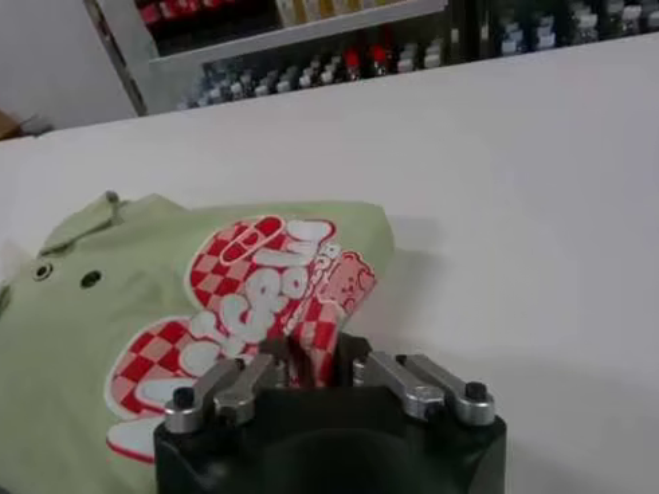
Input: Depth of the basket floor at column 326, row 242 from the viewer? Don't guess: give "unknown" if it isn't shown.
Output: unknown
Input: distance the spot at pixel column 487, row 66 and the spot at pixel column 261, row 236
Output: About 33.7 centimetres.
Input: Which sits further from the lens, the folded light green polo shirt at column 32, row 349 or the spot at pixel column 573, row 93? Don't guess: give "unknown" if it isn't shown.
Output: The spot at pixel column 573, row 93.
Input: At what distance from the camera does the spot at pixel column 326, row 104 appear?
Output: About 49.7 centimetres.
